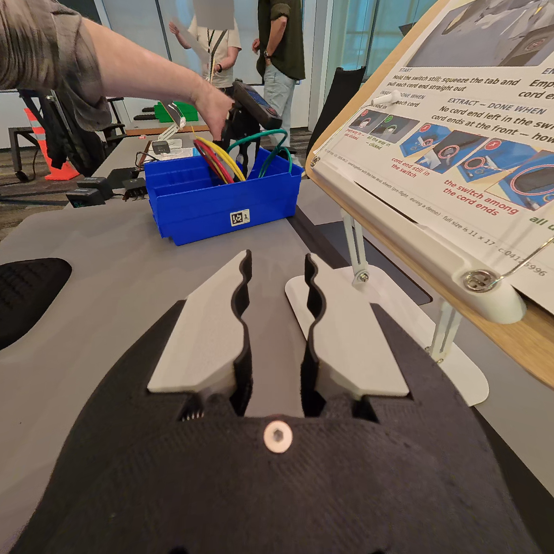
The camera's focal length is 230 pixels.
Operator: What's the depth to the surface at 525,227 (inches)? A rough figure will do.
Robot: About 4 in
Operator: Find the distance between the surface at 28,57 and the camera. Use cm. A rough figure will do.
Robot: About 31 cm
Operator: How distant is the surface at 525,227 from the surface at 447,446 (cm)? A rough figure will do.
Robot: About 12 cm
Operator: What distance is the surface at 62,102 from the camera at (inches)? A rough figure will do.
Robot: About 51 in
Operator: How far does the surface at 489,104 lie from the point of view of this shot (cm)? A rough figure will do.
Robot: About 15 cm
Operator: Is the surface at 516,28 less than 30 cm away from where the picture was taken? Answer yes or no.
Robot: Yes
